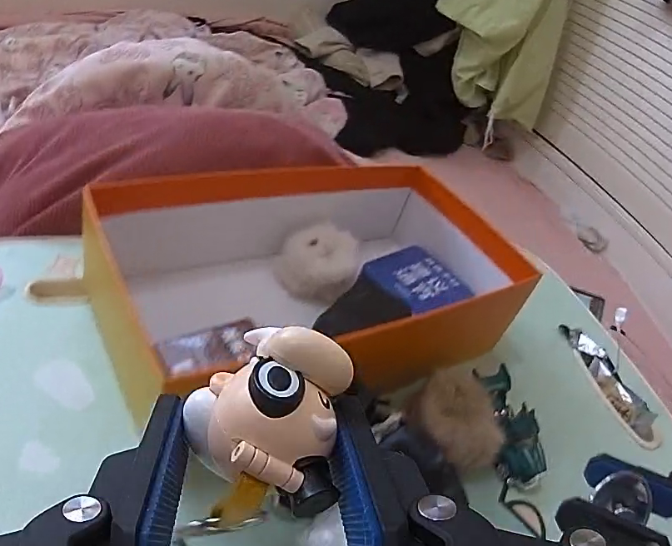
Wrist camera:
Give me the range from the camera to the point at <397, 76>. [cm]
Approximately 118.7 centimetres.
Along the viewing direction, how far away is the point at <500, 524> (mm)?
Approximately 222 millimetres.
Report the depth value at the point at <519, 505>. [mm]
Approximately 235 millimetres.
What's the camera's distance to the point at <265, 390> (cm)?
Approximately 9.9 centimetres.
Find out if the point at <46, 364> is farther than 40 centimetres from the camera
No.
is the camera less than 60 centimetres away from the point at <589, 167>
No.
